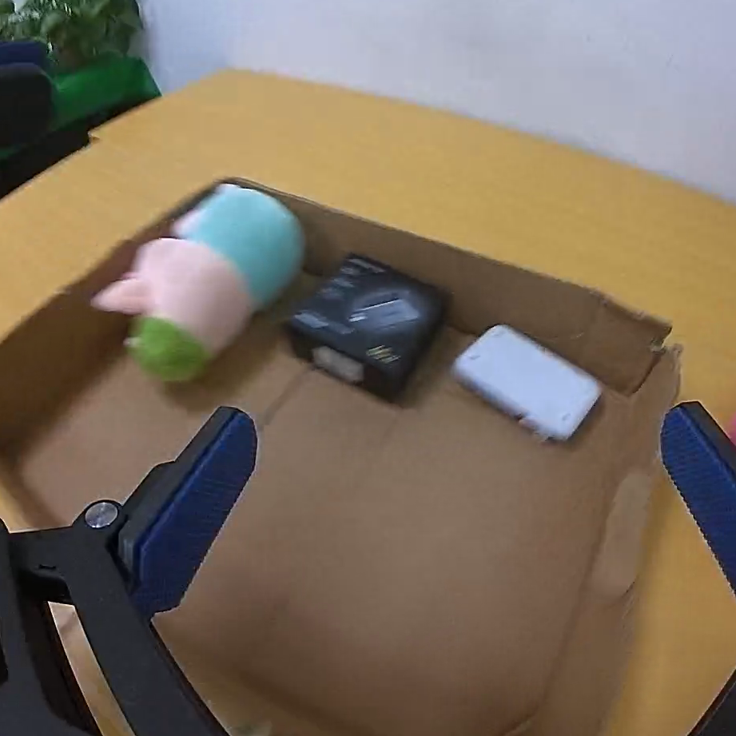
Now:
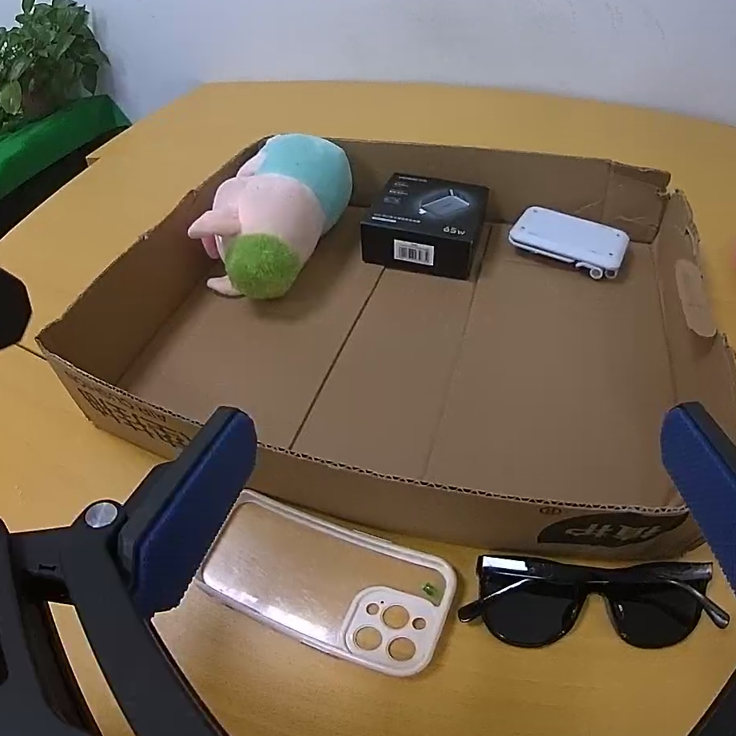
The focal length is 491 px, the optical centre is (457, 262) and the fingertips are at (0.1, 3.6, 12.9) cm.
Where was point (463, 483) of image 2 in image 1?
[284, 684]
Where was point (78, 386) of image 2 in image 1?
out of view
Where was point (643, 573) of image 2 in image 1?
out of view
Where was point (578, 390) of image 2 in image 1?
[460, 591]
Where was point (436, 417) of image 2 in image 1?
[297, 579]
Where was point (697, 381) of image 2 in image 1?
[591, 631]
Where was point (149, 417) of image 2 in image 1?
[27, 503]
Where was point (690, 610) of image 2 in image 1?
out of view
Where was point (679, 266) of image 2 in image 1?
[628, 481]
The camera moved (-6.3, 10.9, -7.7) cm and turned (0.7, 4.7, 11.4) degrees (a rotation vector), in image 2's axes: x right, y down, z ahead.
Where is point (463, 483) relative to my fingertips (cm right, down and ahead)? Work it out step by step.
In image 1: (284, 684)
Lens distortion: too large to triangulate
Depth ~ 27.4 cm
Right of the camera ~ 0.3 cm
Down from the camera ~ 13.3 cm
Offset = (right, down, depth) - fingertips = (0.3, 13.3, 27.4) - (0.1, 3.6, 12.9) = (0.2, 9.7, 14.5) cm
Between the fingers? no
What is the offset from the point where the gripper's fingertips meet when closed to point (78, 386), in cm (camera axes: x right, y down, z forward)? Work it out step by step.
In image 1: out of view, so can't triangulate
Depth ~ 23.4 cm
Right of the camera ~ -24.0 cm
Down from the camera ~ 7.8 cm
Offset = (right, down, depth) - fingertips = (-24.0, 7.8, 23.4) - (0.1, 3.6, 12.9) = (-24.1, 4.2, 10.5) cm
Between the fingers? no
